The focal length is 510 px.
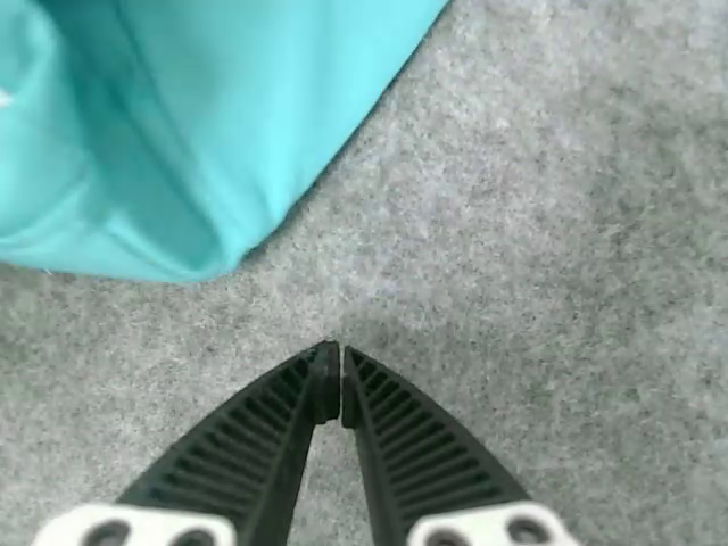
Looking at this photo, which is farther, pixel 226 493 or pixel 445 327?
pixel 445 327

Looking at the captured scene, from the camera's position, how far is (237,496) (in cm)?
8.0

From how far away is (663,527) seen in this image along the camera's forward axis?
0.441ft

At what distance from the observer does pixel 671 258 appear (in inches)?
5.52

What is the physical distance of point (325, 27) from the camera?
14.2 cm

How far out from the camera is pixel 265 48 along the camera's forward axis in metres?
0.14

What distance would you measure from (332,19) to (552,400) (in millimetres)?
119

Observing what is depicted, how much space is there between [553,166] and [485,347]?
0.175ft

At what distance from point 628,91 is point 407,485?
0.403 feet

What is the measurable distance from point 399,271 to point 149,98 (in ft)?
0.27

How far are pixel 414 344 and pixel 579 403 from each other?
1.83 inches

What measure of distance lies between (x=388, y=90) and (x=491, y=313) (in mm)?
68

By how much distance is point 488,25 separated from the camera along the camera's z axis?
0.14 m

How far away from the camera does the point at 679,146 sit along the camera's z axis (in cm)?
14.3

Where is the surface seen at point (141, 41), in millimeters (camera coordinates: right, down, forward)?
(-64, -63, 140)

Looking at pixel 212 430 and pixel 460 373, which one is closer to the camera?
pixel 212 430

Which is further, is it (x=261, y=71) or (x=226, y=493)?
(x=261, y=71)

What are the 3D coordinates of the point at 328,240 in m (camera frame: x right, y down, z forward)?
(-0.013, -0.009, 0.139)

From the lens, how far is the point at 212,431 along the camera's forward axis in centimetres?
9.3

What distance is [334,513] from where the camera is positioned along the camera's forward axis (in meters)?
0.13

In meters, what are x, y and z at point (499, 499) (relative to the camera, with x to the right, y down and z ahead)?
(0.019, 0.036, 0.081)
